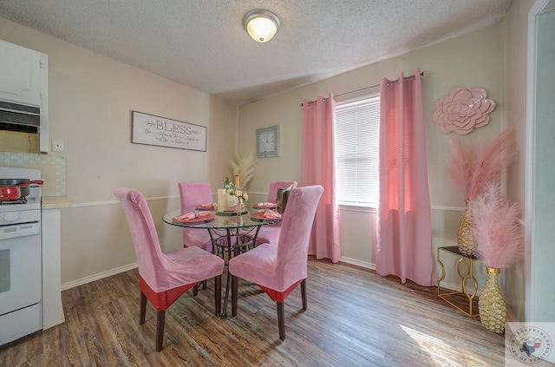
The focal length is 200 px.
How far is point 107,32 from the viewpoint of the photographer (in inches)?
76.4

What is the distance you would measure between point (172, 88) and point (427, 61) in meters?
3.21

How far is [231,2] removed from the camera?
5.23 ft

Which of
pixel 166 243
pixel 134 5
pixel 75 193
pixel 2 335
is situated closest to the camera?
pixel 2 335

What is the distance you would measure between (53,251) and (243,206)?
5.06 feet

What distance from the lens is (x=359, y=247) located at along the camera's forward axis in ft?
8.54

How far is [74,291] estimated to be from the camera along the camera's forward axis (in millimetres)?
2010

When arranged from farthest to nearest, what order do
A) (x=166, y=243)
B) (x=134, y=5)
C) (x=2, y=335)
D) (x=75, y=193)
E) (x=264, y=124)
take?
(x=264, y=124)
(x=166, y=243)
(x=75, y=193)
(x=134, y=5)
(x=2, y=335)

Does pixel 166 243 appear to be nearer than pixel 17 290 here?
No

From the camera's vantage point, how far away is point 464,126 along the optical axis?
1927 millimetres

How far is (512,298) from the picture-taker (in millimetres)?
1591

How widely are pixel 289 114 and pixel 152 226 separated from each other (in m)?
2.57

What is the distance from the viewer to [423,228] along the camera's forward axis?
81.3 inches

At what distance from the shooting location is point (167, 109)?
9.46 ft

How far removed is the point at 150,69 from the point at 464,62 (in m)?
3.54

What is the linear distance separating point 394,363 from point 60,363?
2027mm

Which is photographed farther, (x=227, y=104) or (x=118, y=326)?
(x=227, y=104)

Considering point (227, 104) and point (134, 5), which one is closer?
point (134, 5)

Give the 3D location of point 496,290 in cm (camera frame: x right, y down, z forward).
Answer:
(161, 78, 148)

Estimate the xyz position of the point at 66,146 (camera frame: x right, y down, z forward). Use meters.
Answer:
(-2.19, -0.39, 2.09)

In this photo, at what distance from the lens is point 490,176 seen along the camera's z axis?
163 cm

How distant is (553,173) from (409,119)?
115 centimetres

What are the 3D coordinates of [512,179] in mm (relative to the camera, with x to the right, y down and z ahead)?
(1892, -35, 1625)
